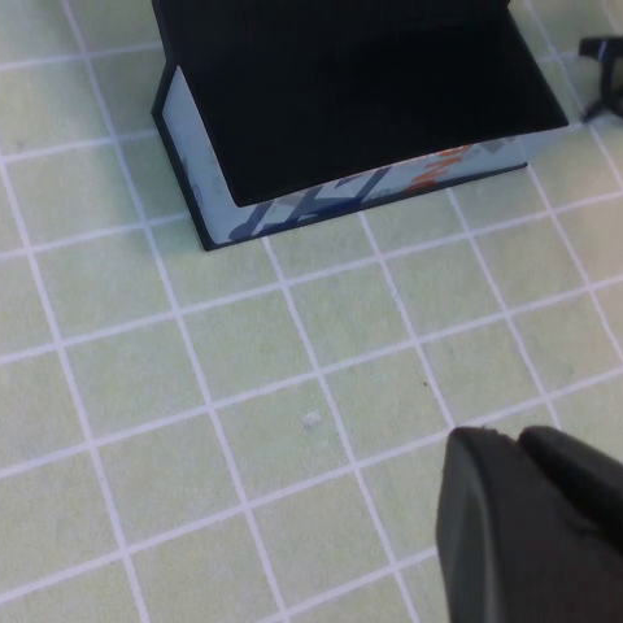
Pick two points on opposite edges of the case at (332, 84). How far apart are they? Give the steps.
Physical size ≈ 16.5 cm
Opposite edges: (158, 131), (520, 35)
Size in the image = sqrt((520 - 158)^2 + (131 - 35)^2) = 375 px
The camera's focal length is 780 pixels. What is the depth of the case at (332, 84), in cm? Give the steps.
Depth = focal length * physical size / size in the image = 780 * 16.5 / 375 = 34.3 cm
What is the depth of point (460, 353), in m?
0.339
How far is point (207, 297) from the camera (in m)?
0.320
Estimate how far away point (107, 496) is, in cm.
28.5
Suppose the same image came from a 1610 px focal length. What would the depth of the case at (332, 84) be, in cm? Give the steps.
Depth = focal length * physical size / size in the image = 1610 * 16.5 / 375 = 70.8 cm
